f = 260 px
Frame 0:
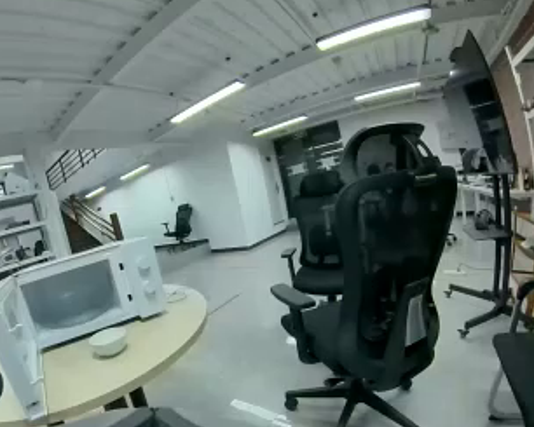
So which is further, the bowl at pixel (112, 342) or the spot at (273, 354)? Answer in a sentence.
My answer is the spot at (273, 354).
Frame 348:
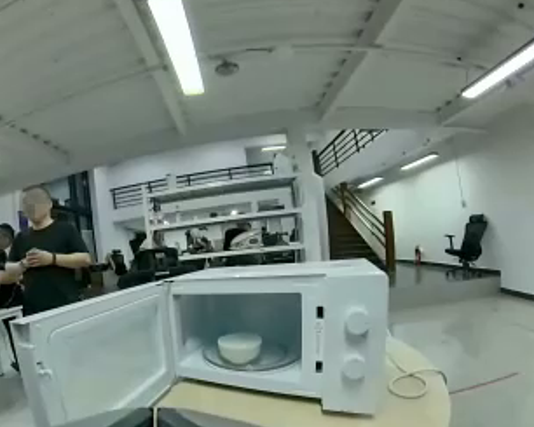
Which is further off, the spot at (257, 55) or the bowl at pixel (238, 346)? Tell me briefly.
Probably the spot at (257, 55).
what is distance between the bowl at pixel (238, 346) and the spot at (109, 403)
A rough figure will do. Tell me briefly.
roughly 0.3 m
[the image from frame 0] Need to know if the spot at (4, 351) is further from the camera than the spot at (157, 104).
no
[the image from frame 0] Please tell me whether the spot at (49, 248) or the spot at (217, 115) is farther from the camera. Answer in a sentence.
The spot at (217, 115) is further.
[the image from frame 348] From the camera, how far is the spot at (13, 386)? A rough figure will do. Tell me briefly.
1.4 m from the camera.
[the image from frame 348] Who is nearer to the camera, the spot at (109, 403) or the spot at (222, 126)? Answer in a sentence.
It looks like the spot at (109, 403) is nearer.
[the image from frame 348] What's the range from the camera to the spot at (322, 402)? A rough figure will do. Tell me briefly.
Looks like 0.4 m.
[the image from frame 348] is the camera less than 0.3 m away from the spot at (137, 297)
no
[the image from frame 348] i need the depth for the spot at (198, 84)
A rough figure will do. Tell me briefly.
2.3 m.
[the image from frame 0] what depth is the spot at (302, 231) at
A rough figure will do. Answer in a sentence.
I'd say 2.3 m.
